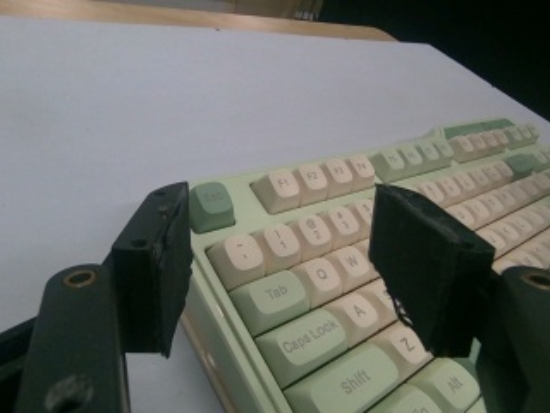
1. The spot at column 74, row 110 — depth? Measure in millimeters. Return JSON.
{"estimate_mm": 219}
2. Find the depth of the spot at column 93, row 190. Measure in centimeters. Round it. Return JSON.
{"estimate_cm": 18}
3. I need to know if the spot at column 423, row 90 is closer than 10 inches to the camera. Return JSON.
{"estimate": false}
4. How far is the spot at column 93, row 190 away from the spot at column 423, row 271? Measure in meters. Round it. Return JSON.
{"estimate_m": 0.16}
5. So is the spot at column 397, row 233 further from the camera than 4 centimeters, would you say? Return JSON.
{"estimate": true}
